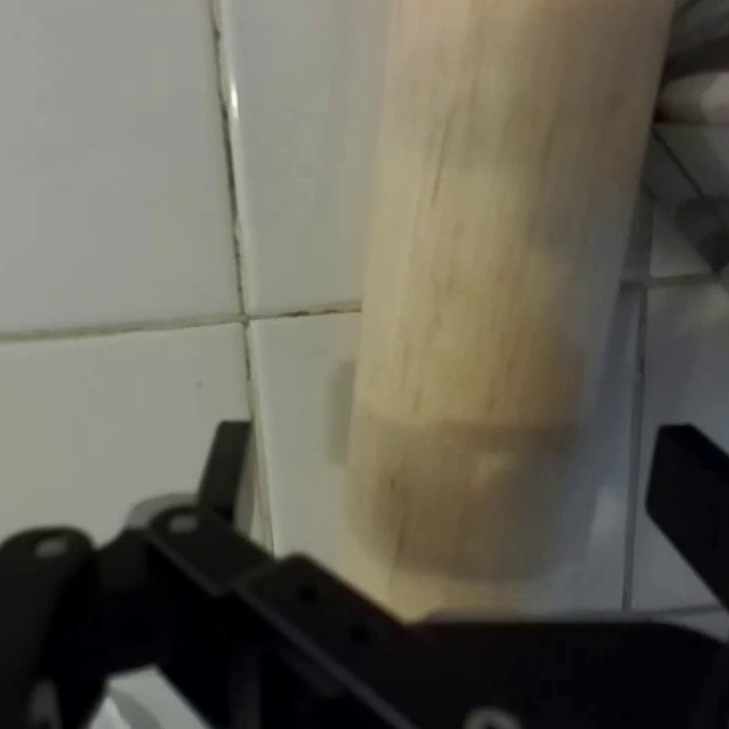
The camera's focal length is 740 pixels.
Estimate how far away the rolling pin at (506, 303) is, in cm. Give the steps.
True size ≈ 5.4 cm
Endpoints: (363, 286), (611, 316)
Size in the image = sqrt((611 - 363)^2 + (316 - 286)^2) = 250 px
Depth = focal length * true size / size in the image = 740 * 5.4 / 250 = 16.0 cm
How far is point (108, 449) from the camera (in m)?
0.212
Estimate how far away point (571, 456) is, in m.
0.168
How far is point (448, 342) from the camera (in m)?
0.156
